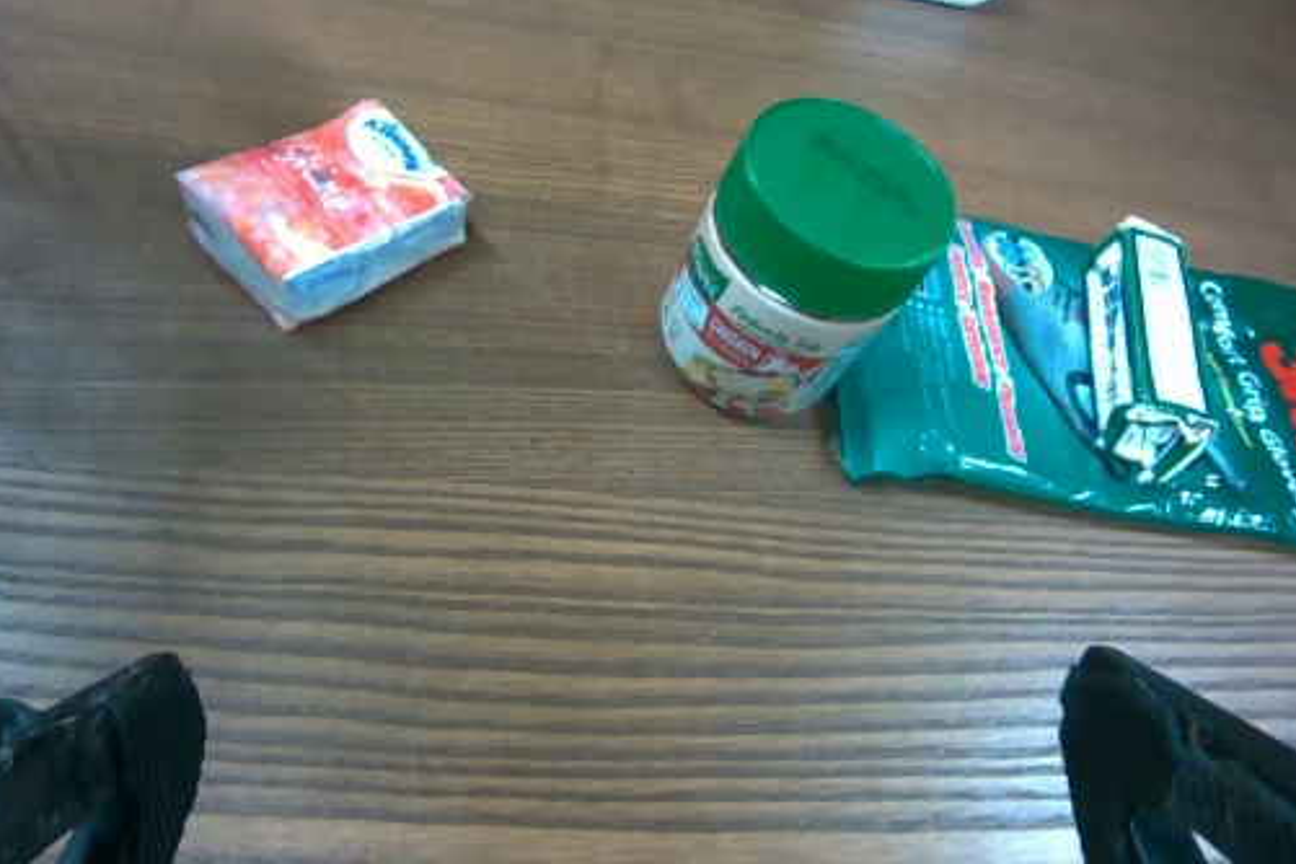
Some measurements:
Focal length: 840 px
> Does the ribbed green cap fit in 3 cm of space side to side? Write 1 for yes and 0 for no.
0
> Quick one: depth of the ribbed green cap, in cm? A rough figure will do. Number only.
23
